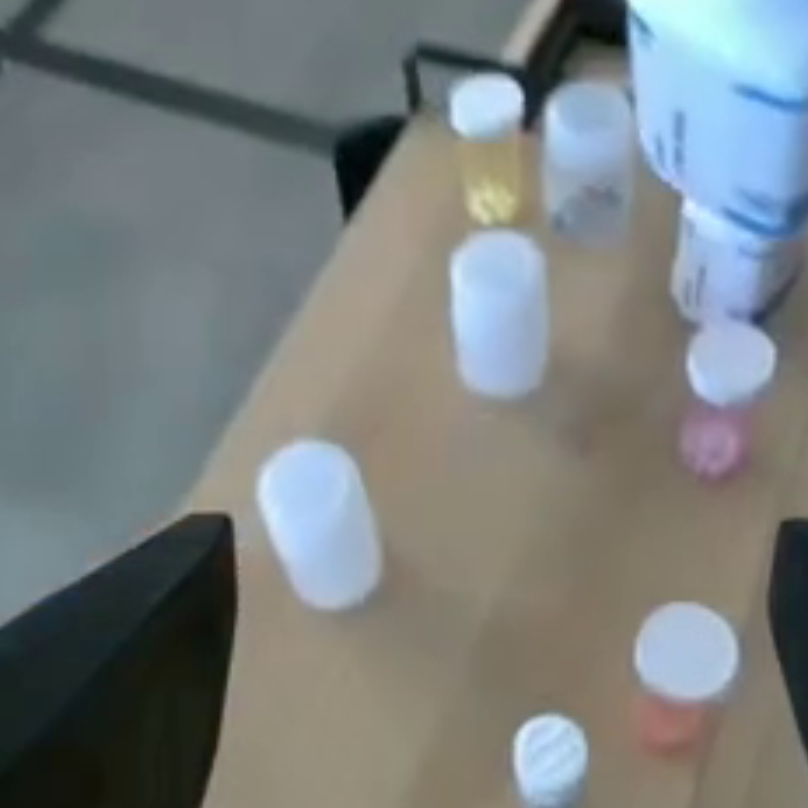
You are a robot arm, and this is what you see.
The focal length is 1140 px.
<question>To push the pink bottle near (732, 351) toward the white bottle near (592, 110), which side of the pink bottle near (732, 351) does my hand go on, right or left, from the camera's view?</question>
<answer>right</answer>
<question>Of the two upright gridlines in a rule-of-thirds overlay, which one, right or left, is closer to the cap near (683, 645)?</question>
<answer>right</answer>
<question>Suppose the image is mirrored top-to-bottom; is the pink bottle near (732, 351) then positioned higher in it than the cap near (683, 645)?</question>
<answer>no</answer>
<question>If the photo is cropped starting at the lower edge, would the pink bottle near (732, 351) be removed before the cap near (683, 645)?</question>
<answer>no</answer>
<question>To keep a tool well away from the white bottle near (592, 110), on which side of the pink bottle near (732, 351) should it wait, left or right in the image?</question>
<answer>right</answer>
